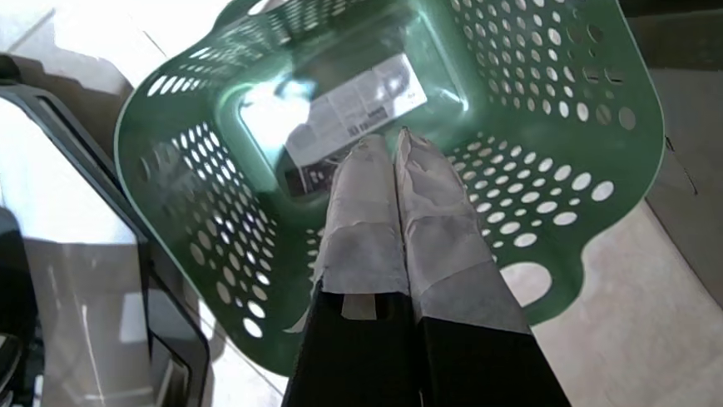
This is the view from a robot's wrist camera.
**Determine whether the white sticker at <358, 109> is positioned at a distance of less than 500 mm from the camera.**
nope

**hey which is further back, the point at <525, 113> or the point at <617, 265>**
point at <617, 265>

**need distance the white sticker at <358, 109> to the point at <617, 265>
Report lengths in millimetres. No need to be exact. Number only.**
460

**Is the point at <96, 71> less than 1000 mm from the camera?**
yep

